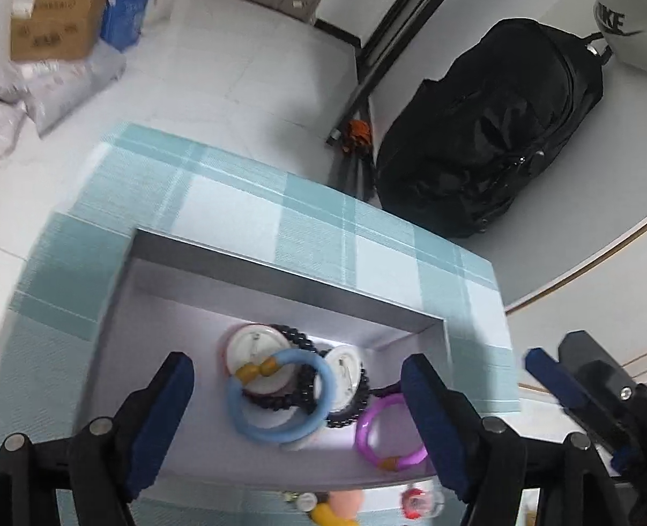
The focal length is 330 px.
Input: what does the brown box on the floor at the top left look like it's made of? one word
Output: cardboard
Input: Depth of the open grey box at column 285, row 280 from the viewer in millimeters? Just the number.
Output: 160
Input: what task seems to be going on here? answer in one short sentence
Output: the gripper seems to be picking up or sorting hair ties and other small things in a box.
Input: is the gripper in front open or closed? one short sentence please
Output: the gripper is open.
